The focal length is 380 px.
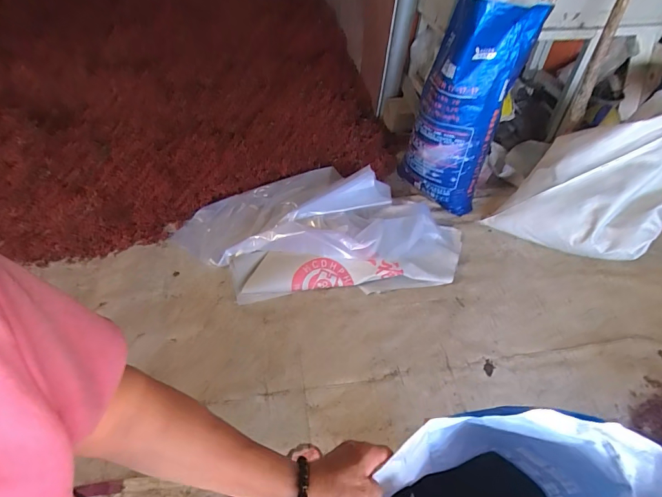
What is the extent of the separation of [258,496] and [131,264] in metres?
1.402

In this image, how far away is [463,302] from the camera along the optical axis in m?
1.514

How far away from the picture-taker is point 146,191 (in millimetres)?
1703

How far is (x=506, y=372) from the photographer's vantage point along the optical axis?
1.345 meters

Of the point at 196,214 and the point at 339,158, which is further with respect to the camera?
the point at 339,158

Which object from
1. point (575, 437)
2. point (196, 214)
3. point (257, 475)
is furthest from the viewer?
point (196, 214)

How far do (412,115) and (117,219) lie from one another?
1616 mm

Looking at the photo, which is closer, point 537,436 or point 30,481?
point 30,481

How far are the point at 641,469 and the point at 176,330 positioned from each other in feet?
4.339

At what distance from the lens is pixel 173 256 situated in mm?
1585

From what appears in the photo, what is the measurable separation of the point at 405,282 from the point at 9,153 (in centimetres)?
179.7

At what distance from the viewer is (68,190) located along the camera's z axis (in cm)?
164.4

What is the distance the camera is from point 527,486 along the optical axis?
0.812 m

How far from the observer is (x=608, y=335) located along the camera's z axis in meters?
1.419

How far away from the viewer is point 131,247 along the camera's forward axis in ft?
5.196

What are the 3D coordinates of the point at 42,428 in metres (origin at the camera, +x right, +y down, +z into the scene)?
(-0.153, 0.095, 0.201)

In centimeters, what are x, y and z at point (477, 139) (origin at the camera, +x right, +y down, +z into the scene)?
(57.8, -43.5, 152.6)

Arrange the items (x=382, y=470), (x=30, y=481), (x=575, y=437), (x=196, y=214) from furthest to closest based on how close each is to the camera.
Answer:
1. (x=196, y=214)
2. (x=575, y=437)
3. (x=382, y=470)
4. (x=30, y=481)

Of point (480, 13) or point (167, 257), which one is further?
point (167, 257)

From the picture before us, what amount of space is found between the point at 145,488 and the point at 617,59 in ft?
9.049

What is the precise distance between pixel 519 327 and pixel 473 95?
2.880ft

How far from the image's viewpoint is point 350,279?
1.497 m

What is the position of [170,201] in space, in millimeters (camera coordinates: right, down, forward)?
(-730, -214, 1711)
